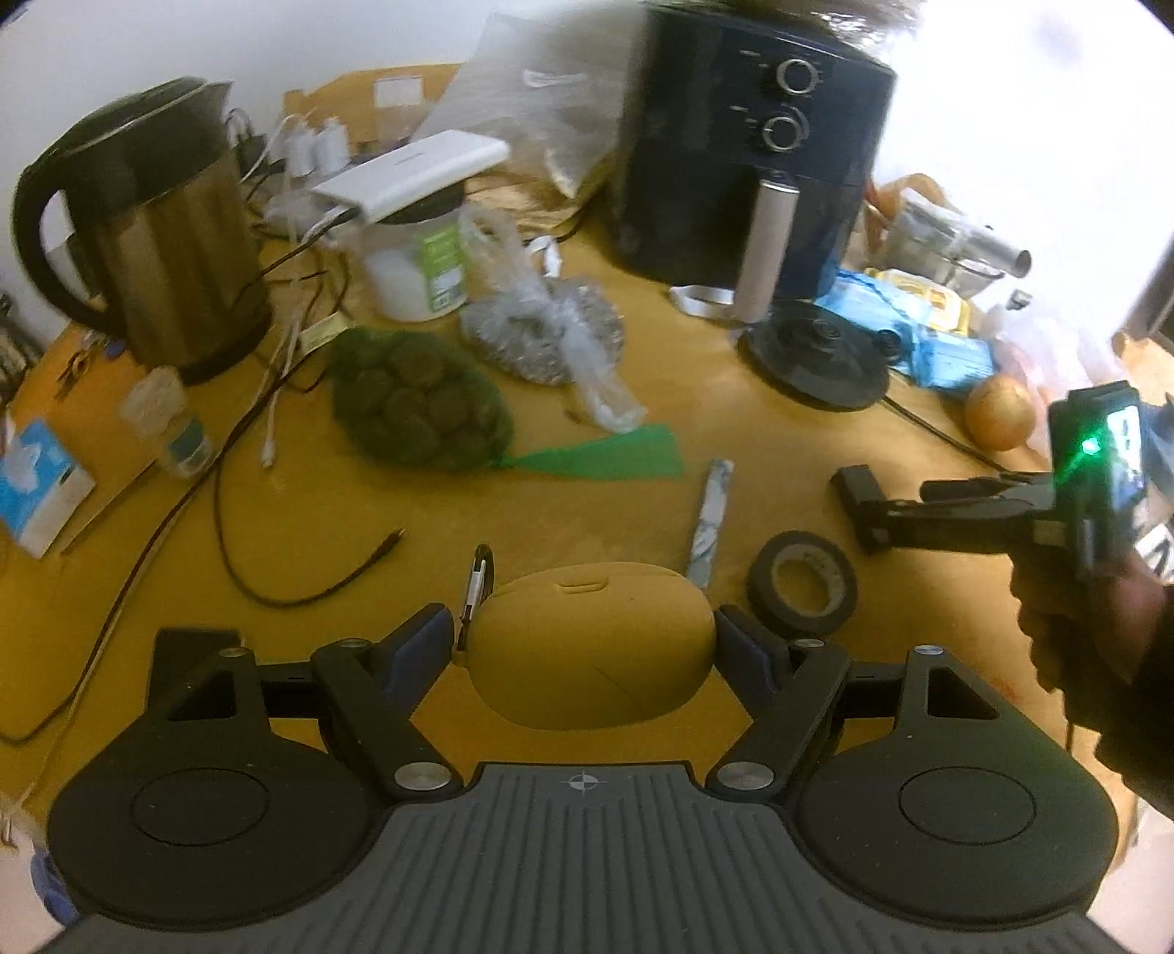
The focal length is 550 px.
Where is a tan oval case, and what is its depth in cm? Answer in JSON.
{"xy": [591, 643], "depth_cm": 12.0}
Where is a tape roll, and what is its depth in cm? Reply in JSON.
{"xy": [802, 584], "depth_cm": 28.9}
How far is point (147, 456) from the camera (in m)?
0.289
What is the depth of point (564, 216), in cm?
46.9
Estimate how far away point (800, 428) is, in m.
0.358
